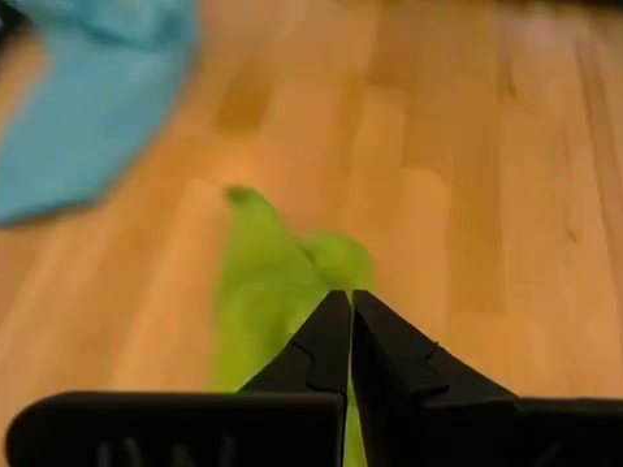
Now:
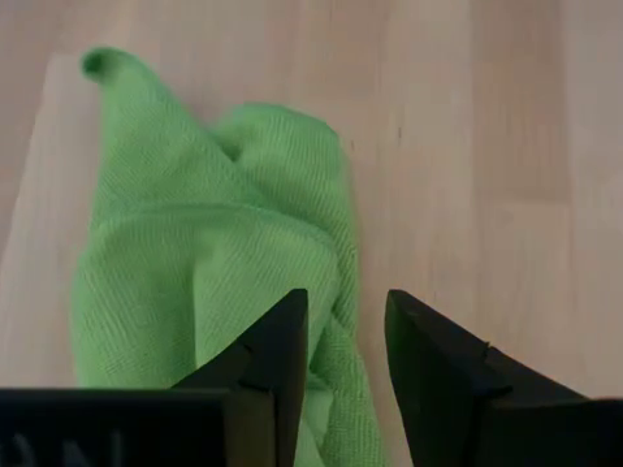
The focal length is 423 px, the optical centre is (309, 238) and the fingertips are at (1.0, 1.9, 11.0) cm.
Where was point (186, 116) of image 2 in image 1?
[286, 231]
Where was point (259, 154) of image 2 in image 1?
[327, 259]
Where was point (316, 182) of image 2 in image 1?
[358, 281]
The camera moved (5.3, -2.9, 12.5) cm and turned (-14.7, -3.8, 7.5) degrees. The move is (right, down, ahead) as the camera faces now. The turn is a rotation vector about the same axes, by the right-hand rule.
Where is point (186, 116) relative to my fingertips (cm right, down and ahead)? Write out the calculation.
Match in image 1: (286, 231)
Lens distortion: small
With the camera's turn undone = (286, 231) rotated by (14.7, 3.8, -7.5) degrees = (306, 121)
Disparity in x = 306 − 186 = 120 px
Pixels from centre = 306 − 309 = -3 px
Depth = (focal length × move right − pixels from centre × move ahead) ÷ disparity = (423 × 5.3 − (-3) × 12.5) ÷ 120 = (2241.9 − (-37.5)) ÷ 120 = 2279.4 ÷ 120 = 19.0 cm
Right of the camera = (x − centre x) × depth ÷ focal length = (186 − 309) × 19.0 ÷ 423 = -5.5 cm
Down from the camera = (y − centre y) × depth ÷ focal length = (116 − 238) × 19.0 ÷ 423 = -5.5 cm
From the fingertips = (right, down, depth) − fingertips = (-5.5, -5.5, 19.0) − (1.0, 1.9, 11.0) = (-6.5, -7.4, 8.0) cm
Is that point where the fingertips would close? no
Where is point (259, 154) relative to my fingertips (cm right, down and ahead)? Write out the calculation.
Match in image 1: (327, 259)
Lens distortion: small
With the camera's turn undone = (327, 259) rotated by (14.7, 3.8, -7.5) degrees = (351, 145)
Disparity in x = 351 − 259 = 92 px
Pixels from centre = 351 − 309 = 42 px
Depth = (focal length × move right − pixels from centre × move ahead) ÷ disparity = (423 × 5.3 − 42 × 12.5) ÷ 92 = (2241.9 − 525) ÷ 92 = 1716.9 ÷ 92 = 18.7 cm
Right of the camera = (x − centre x) × depth ÷ focal length = (259 − 309) × 18.7 ÷ 423 = -2.2 cm
Down from the camera = (y − centre y) × depth ÷ focal length = (154 − 238) × 18.7 ÷ 423 = -3.7 cm
From the fingertips = (right, down, depth) − fingertips = (-2.2, -3.7, 18.7) − (1.0, 1.9, 11.0) = (-3.2, -5.6, 7.7) cm
Is that point where the fingertips would close? no
